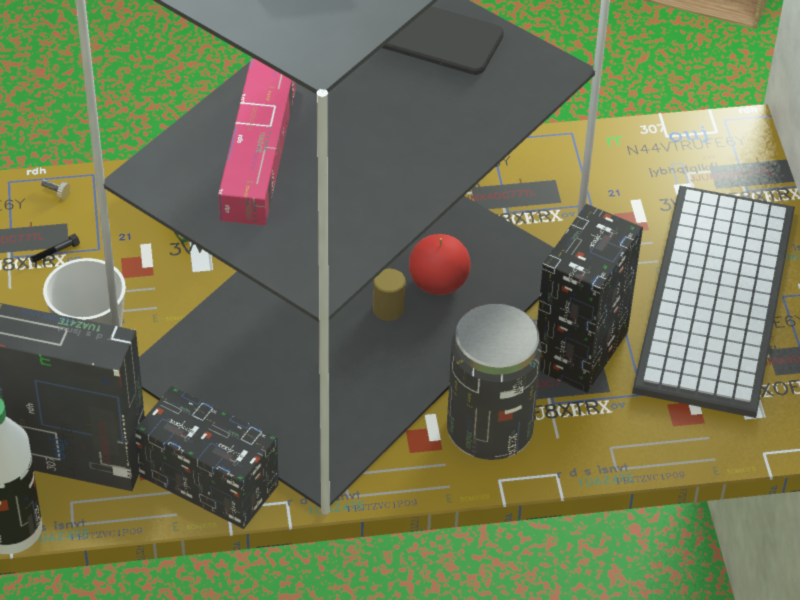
What distance separates the cylinder at [389, 295] from the jar at [493, 381]?
[A] 0.13 metres
[B] 0.22 metres
=> [B] 0.22 metres
What is the distance between the camera and the bolt at [59, 189]?
[A] 4.29 metres
[B] 1.55 metres
[C] 0.93 metres
[D] 2.58 metres
=> [D] 2.58 metres
Camera distance of the phone at [449, 40]?
[A] 0.87 metres
[B] 0.53 metres
[C] 2.34 metres
[D] 1.42 metres
=> [C] 2.34 metres
